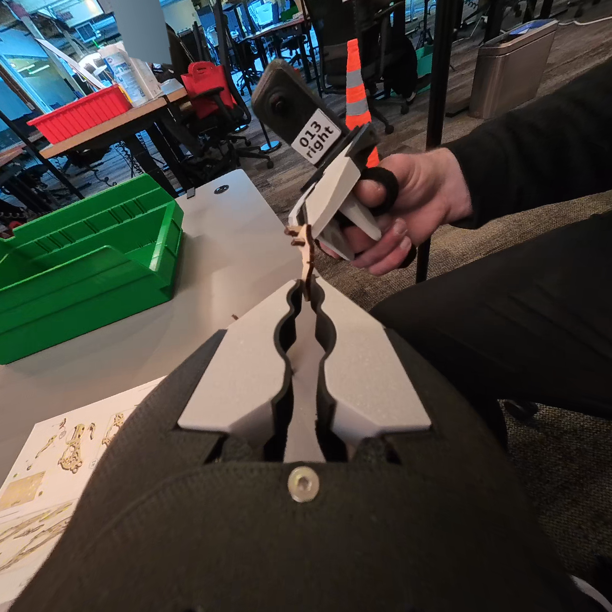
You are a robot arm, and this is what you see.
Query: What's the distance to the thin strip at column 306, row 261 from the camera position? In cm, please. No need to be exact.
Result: 14 cm.
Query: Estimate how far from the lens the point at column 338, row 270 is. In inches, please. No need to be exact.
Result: 51 in.
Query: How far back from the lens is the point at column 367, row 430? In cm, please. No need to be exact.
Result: 6 cm.
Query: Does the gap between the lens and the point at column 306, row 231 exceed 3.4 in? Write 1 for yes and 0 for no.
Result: 1
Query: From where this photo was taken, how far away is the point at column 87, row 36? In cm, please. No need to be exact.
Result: 473 cm.
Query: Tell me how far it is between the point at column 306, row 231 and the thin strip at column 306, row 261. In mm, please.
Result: 16 mm.
